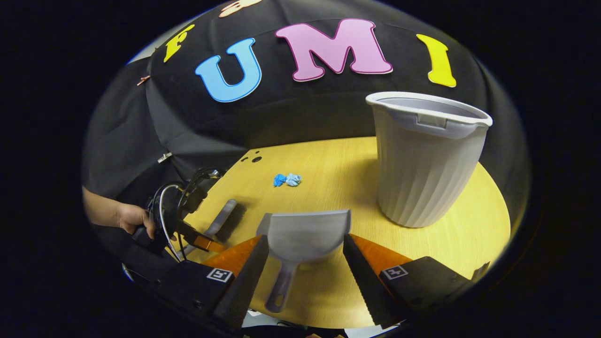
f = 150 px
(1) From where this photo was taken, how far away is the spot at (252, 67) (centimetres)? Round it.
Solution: 44
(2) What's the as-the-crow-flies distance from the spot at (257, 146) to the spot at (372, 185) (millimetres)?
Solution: 607
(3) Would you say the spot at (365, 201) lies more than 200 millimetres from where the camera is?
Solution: Yep
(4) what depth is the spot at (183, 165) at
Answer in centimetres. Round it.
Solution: 74
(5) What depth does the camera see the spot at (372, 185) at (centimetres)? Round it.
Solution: 38
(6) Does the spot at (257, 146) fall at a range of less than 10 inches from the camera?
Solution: Nope
